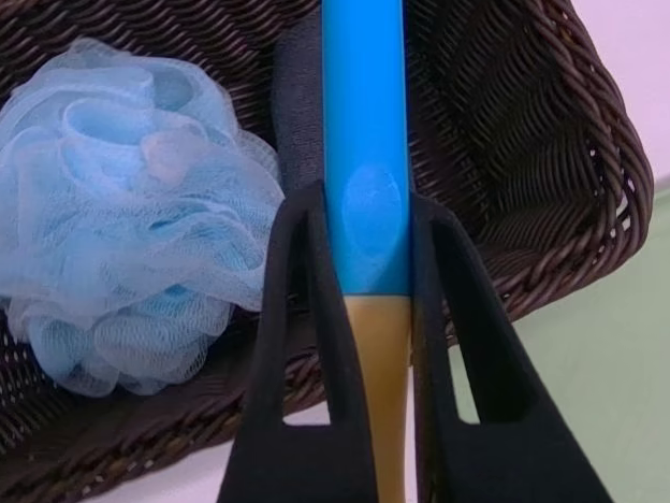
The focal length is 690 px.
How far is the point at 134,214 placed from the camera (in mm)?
239

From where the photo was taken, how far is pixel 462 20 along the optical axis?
1.008ft

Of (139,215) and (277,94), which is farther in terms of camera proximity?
(277,94)

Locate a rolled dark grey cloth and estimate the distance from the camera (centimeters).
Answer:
[295,104], 30.6 centimeters

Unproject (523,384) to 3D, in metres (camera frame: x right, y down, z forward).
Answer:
(0.022, 0.016, 0.084)

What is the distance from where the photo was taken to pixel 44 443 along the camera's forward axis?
0.276m

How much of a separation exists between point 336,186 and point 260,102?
0.260 metres

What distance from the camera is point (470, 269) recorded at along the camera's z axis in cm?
10.1

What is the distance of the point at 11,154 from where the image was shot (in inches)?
9.44

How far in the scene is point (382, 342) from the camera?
0.348 feet

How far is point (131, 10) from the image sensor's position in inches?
11.69

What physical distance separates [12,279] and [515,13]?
0.696ft

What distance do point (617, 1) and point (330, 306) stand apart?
0.340 metres

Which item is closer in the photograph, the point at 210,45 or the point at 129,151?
the point at 129,151

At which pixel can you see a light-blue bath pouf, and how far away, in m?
(111, 211), 0.238 m

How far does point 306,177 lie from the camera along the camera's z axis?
293mm

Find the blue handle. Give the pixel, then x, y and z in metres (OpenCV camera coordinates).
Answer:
(362, 39), at (0.004, -0.035, 0.113)

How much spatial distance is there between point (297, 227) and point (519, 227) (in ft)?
0.668

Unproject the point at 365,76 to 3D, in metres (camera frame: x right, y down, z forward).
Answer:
(0.005, -0.028, 0.112)

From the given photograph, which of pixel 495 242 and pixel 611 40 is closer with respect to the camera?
pixel 495 242
